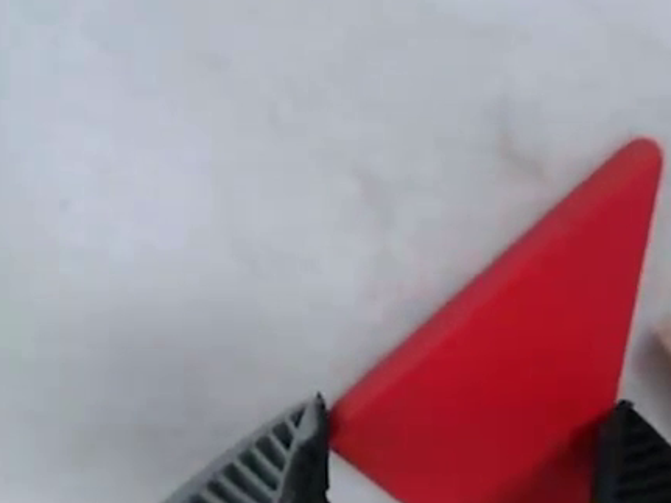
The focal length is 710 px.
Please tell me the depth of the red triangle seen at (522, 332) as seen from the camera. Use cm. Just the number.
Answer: 11
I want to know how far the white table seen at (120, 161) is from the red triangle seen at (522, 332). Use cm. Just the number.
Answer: 7
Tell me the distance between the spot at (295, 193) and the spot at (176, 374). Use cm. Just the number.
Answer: 4
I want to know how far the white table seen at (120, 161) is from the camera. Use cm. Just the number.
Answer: 11
